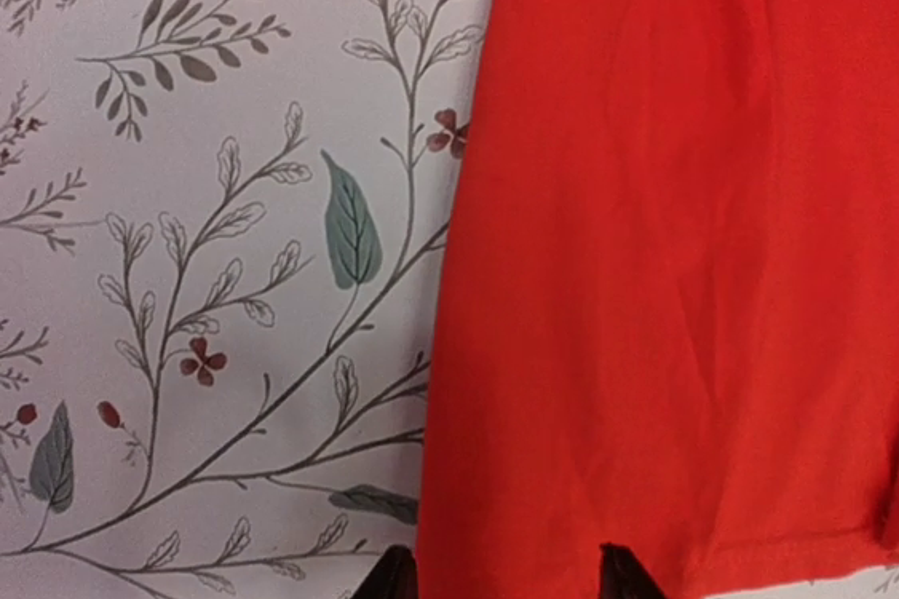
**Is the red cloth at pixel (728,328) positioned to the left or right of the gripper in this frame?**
Right

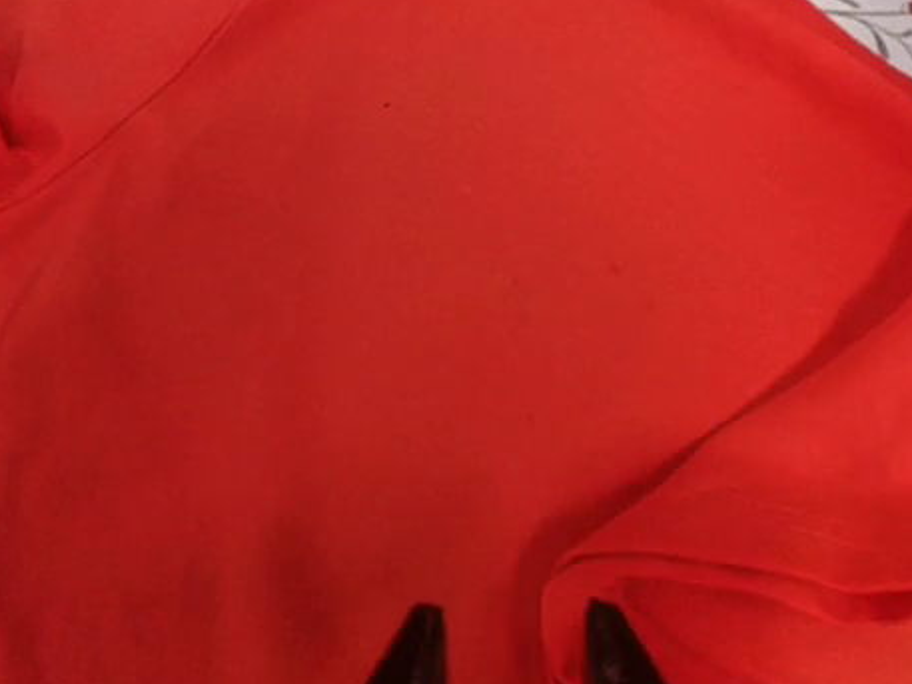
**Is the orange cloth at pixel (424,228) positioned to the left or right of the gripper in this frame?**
Left

